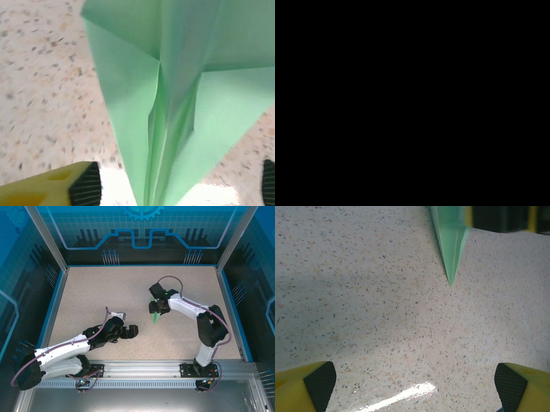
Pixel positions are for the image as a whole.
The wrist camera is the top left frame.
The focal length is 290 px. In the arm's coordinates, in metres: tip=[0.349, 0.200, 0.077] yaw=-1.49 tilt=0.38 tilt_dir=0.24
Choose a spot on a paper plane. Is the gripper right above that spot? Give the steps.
Paper plane: at (191, 36)
Spot straight below the gripper: (188, 125)
Offset right in the picture ~ 0.002 m
Offset up in the picture ~ 0.047 m
Picture right, in the arm's axes = (cos(yaw), sin(yaw)) = (cos(-1.49), sin(-1.49)) = (0.081, -0.997)
Picture up, in the arm's axes = (-sin(yaw), cos(yaw)) = (0.997, 0.081)
Move = offset right * picture right + offset up * picture up = 0.002 * (0.081, -0.997) + 0.047 * (0.997, 0.081) = (0.047, 0.002) m
New position = tip + move = (0.349, 0.200) + (0.047, 0.002) = (0.396, 0.202) m
Length of the move = sqrt(0.047**2 + 0.002**2) = 0.047 m
Lined up (within 0.02 m)? 0.047 >= 0.02, so no
